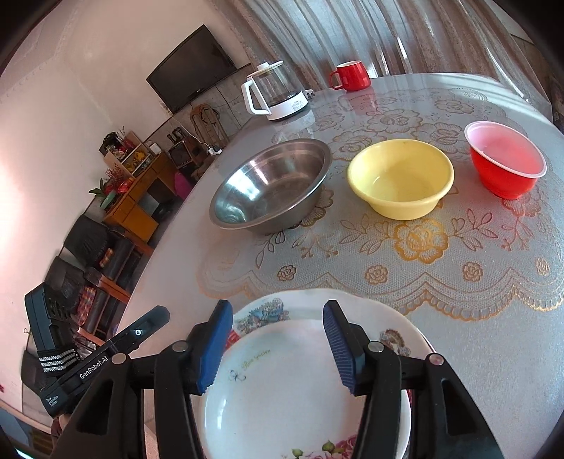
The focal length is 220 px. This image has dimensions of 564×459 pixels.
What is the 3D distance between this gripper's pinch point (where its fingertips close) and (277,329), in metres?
0.032

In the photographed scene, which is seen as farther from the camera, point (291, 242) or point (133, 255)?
point (133, 255)

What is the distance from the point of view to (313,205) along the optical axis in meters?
0.255

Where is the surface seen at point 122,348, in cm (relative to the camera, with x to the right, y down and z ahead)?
(-12.0, 7.8, 12.2)

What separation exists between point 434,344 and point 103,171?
3.387 m

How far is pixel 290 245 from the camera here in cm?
25.0

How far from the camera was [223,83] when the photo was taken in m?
1.594

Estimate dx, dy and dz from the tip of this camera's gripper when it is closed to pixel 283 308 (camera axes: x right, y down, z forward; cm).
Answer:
(0.4, 1.0, 3.1)

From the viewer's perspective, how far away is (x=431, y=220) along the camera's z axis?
17.7 centimetres

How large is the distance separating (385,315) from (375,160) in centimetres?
18.7

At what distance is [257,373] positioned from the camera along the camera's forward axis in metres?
0.156

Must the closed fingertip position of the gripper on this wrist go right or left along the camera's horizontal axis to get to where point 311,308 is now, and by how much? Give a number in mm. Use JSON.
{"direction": "right", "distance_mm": 24}

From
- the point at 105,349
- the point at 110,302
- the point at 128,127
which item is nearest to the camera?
the point at 105,349

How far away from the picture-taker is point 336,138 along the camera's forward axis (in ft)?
1.150

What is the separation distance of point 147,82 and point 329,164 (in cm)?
272.6

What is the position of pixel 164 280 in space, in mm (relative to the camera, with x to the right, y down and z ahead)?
(-198, 60, 340)

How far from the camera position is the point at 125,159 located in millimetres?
2294

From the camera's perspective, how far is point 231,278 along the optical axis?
10.34 inches

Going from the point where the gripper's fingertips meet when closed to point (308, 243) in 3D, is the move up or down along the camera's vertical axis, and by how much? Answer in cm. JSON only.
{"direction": "up", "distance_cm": 4.0}

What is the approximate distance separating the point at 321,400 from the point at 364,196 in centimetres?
17.6

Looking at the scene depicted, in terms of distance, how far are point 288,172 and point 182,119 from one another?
2437 mm

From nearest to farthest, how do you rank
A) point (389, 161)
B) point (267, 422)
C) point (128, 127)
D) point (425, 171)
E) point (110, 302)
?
point (267, 422)
point (425, 171)
point (389, 161)
point (110, 302)
point (128, 127)

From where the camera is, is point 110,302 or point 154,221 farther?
point 154,221

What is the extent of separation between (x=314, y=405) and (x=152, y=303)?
1.012ft

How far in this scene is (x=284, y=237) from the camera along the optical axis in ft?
0.861

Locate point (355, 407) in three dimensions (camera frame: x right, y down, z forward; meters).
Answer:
(0.056, 0.115, 0.116)
